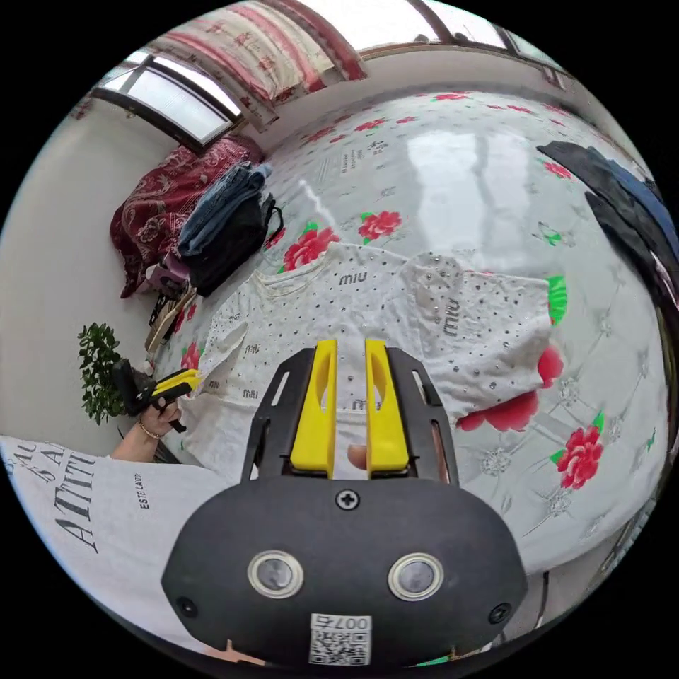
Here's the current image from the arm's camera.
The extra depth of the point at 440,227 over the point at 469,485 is 10.5 centimetres.
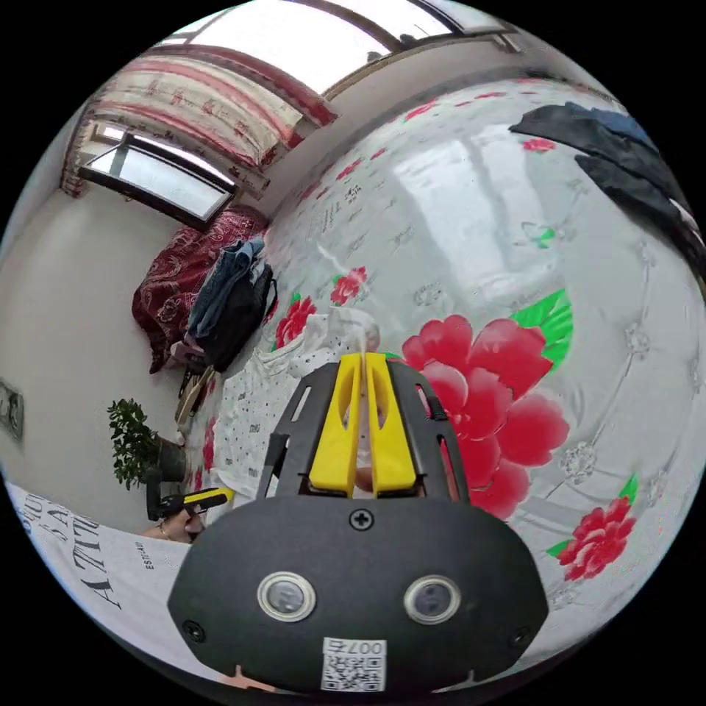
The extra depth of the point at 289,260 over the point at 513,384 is 50.4 centimetres.
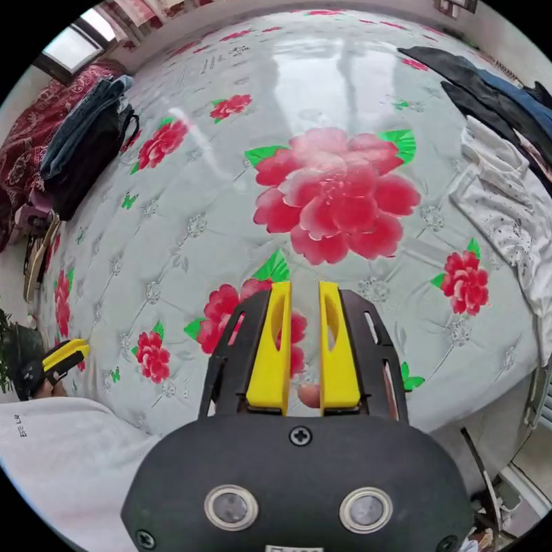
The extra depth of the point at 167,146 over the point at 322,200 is 9.5 centimetres.
